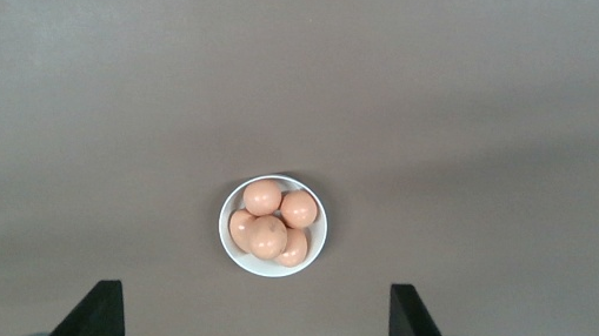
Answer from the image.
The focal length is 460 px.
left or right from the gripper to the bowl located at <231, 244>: left
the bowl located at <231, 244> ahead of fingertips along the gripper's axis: 33.8 centimetres
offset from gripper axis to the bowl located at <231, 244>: 5.2 centimetres to the left, then 11.2 centimetres down
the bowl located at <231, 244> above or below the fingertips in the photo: above
